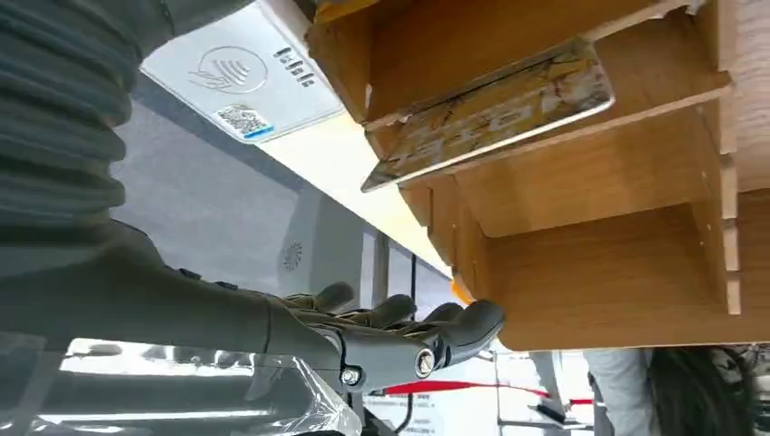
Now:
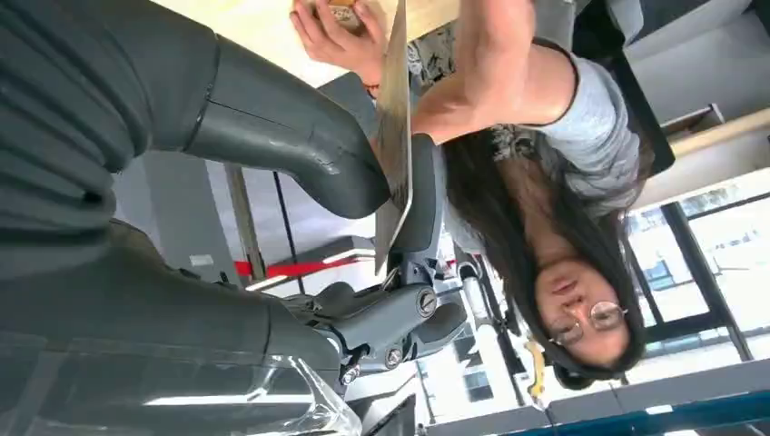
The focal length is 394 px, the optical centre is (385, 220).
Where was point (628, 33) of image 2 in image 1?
out of view
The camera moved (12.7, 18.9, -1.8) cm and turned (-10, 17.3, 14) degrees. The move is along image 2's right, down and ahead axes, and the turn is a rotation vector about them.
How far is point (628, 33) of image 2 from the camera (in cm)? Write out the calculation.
In image 1: out of view, so can't triangulate
Estimated depth ≈ 91.4 cm
